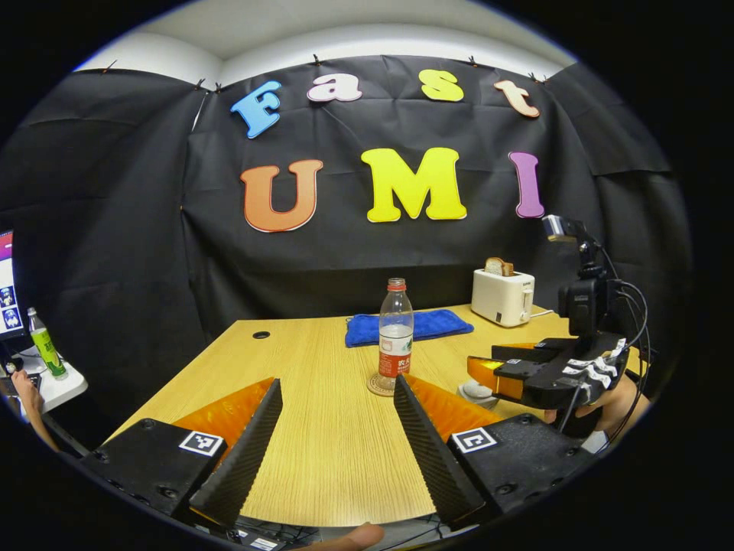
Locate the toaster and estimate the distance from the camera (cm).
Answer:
(503,297), 59.9 cm

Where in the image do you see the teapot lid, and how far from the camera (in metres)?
(476, 392), 0.265 metres

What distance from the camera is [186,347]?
26.61 inches

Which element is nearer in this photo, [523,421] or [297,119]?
[523,421]

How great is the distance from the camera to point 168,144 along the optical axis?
1.833ft

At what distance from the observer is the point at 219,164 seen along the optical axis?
0.709 metres

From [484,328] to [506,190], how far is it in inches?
21.43

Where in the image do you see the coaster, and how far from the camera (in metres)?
[375,385], 0.391 metres

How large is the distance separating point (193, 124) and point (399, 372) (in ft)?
4.048

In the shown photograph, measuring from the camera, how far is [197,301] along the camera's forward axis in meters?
0.745

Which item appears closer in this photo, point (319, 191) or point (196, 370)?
point (196, 370)

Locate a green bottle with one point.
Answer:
[46, 353]

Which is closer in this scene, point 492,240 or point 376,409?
point 376,409

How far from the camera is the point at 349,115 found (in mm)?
718

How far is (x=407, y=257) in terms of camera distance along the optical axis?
78.4 cm

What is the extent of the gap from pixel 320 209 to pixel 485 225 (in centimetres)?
56.2

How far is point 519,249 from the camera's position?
77.1 cm

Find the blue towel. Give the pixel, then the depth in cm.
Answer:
(437,324), 61.2 cm

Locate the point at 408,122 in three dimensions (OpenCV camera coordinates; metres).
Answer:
(0.168, -0.628, 0.716)

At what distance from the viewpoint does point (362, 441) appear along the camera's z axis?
24.9 cm

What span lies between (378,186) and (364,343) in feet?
1.806

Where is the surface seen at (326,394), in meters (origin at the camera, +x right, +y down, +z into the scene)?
(-0.065, 0.229, 0.365)
